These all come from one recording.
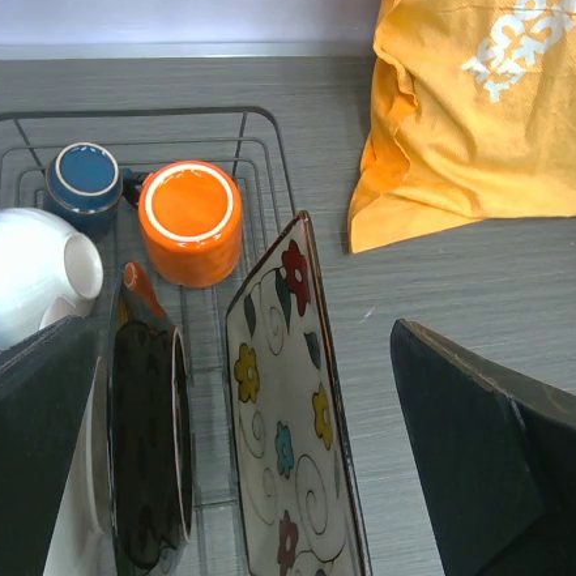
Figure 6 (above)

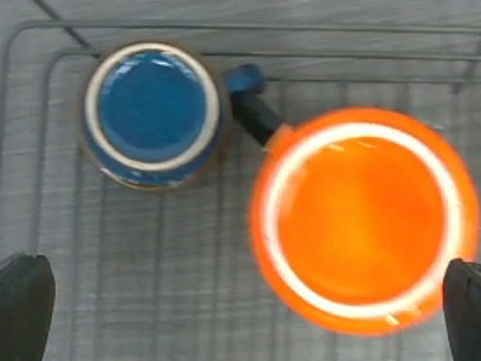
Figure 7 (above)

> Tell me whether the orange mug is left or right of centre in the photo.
right
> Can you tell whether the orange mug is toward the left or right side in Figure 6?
left
